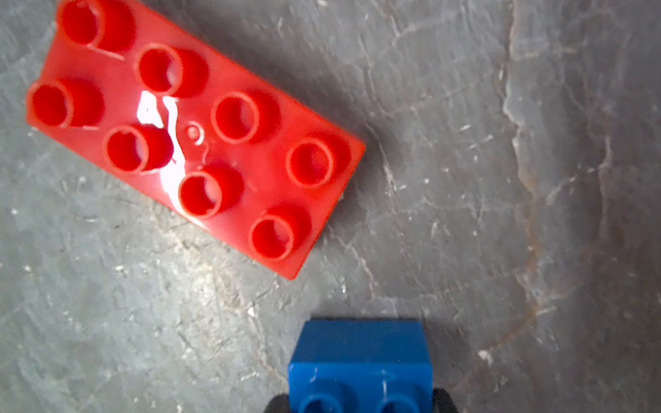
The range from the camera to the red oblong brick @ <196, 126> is 8.0 centimeters.
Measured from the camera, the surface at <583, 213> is 9.2 centimeters away.
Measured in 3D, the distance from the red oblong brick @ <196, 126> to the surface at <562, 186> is 8.5 centimeters.
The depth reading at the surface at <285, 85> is 9.5 centimeters.
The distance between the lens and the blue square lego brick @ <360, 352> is 8.7 centimeters.
